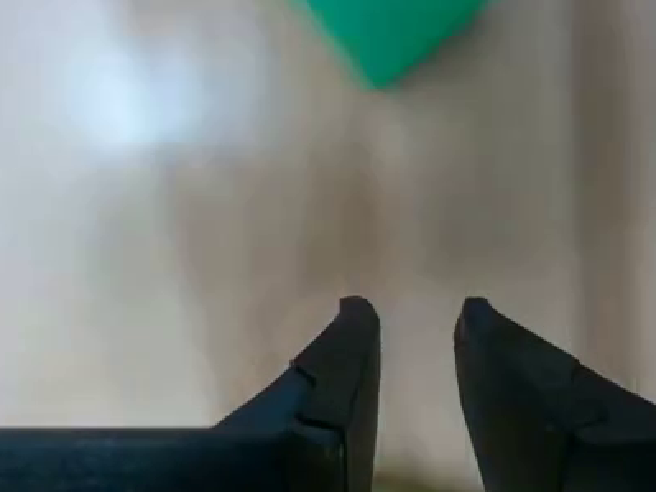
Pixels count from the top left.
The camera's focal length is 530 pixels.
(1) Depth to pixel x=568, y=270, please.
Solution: Roughly 5 in.
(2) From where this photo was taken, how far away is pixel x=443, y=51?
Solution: Roughly 4 in.
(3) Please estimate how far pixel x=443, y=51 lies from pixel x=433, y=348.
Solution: Roughly 3 in.
